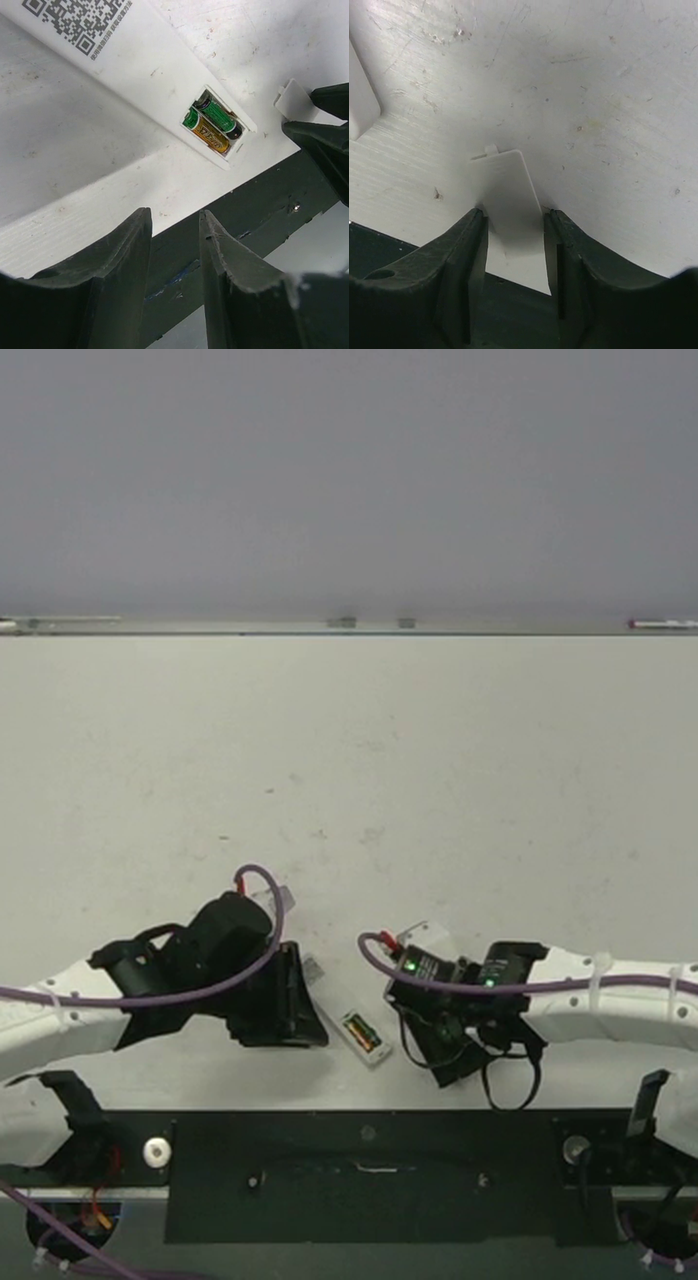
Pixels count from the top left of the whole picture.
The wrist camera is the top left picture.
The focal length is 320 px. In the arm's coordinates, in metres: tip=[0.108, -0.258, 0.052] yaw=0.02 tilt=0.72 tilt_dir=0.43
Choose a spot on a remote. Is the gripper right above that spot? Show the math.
Remote: at (148, 65)
Going straight down, the gripper lands at: (128, 172)
Offset right in the picture ≈ 0.005 m
Offset up in the picture ≈ 0.064 m
Picture right, in the arm's axes = (cos(yaw), sin(yaw)) = (cos(0.02), sin(0.02)) = (1.000, 0.020)
Picture up, in the arm's axes = (-sin(yaw), cos(yaw)) = (-0.020, 1.000)
Move = offset right × picture right + offset up × picture up = 0.005 × (1.000, 0.020) + 0.064 × (-0.020, 1.000) = (0.004, 0.064) m
Goal = tip + move = (0.108, -0.258) + (0.004, 0.064) = (0.112, -0.194) m
Distance to move = √(0.004² + 0.064²) = 0.064 m
Lined up (within 0.02 m)? 0.064 ≥ 0.02, so no
